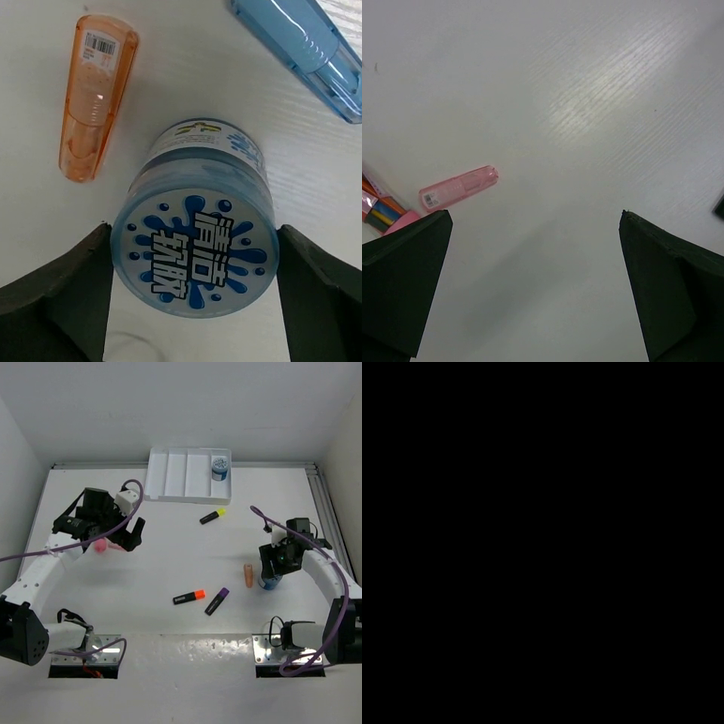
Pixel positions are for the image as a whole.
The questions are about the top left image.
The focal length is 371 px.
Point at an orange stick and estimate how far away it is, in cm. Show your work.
Pixel: (92, 99)
Endpoints: (74, 181), (111, 17)
Span in the image = √((111 − 74)² + (181 − 17)²) = 168 px
Actual span ≈ 8.4 cm
Distance = focal length × actual span / span in the image = 371 × 8.4 / 168 = 18.6 cm
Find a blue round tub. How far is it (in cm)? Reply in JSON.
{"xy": [195, 262], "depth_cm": 13.9}
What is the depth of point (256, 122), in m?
0.184
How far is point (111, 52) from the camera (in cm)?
16.2
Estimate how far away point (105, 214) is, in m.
0.214
